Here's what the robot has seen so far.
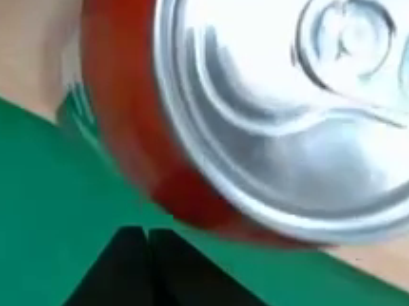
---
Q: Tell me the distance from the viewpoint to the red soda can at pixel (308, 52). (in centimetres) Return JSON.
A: {"answer_cm": 8.4}
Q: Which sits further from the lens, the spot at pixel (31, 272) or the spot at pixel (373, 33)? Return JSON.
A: {"answer": "spot at pixel (31, 272)"}
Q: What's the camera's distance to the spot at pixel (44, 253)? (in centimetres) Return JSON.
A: {"answer_cm": 23.4}
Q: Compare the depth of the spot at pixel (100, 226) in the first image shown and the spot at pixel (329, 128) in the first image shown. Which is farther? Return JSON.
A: {"answer": "spot at pixel (100, 226) in the first image shown"}
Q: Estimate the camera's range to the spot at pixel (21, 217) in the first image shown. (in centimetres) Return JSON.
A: {"answer_cm": 22.9}
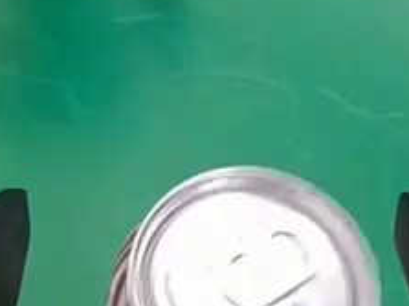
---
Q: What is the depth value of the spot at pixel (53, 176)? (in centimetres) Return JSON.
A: {"answer_cm": 28.3}
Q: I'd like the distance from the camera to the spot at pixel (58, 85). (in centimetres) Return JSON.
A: {"answer_cm": 31.6}
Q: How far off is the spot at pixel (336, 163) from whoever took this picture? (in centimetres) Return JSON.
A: {"answer_cm": 30.3}
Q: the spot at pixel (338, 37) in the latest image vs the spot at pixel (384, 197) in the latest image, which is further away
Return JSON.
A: {"answer": "spot at pixel (338, 37) in the latest image"}
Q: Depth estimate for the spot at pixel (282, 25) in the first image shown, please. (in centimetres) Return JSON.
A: {"answer_cm": 8.4}
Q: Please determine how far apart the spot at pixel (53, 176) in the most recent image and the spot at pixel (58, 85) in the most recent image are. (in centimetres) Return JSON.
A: {"answer_cm": 5.9}
